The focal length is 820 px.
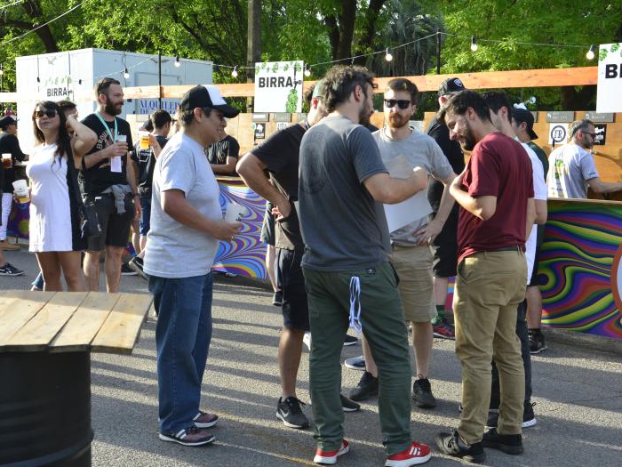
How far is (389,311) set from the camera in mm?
3949

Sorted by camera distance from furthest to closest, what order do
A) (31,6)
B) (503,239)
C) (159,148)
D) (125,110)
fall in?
(31,6) > (125,110) > (159,148) > (503,239)

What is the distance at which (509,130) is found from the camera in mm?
4293

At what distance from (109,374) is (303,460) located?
2012mm

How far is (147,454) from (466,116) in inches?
93.3

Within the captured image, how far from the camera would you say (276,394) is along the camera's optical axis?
17.5 feet

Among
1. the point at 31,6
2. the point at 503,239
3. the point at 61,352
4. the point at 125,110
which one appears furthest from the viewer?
the point at 31,6

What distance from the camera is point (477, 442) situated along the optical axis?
164 inches

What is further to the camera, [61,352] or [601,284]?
[601,284]

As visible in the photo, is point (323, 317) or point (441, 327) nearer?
point (323, 317)

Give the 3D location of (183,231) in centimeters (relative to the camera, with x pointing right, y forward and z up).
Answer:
(-65, 424, 1)

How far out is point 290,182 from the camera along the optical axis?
15.4ft

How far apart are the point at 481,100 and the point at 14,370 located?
2.61 m

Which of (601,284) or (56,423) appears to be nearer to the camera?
(56,423)

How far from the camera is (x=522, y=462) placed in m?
4.19

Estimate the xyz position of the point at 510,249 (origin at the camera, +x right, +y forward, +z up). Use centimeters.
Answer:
(101, 411, -8)

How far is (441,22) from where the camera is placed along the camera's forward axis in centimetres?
4487

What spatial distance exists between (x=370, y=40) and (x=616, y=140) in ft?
50.1

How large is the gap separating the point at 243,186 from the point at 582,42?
512 inches

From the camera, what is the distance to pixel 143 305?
3220mm

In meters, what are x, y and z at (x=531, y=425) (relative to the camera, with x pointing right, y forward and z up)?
(1.29, 4.73, -1.12)

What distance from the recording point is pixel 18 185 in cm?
644

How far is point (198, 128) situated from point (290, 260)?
92 cm
